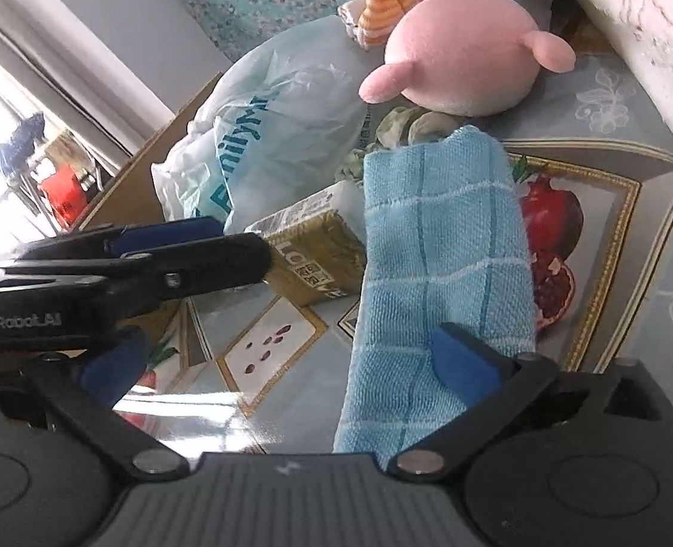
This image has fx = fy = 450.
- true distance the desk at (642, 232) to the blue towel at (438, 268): 78 millimetres
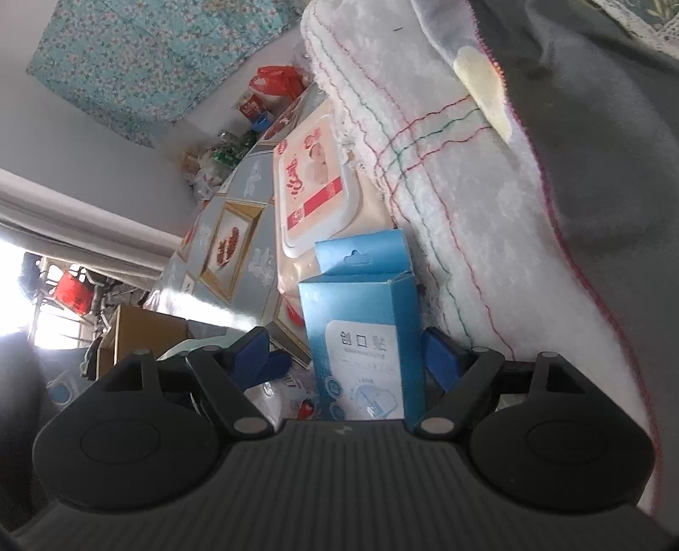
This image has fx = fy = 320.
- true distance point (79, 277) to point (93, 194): 1129 millimetres
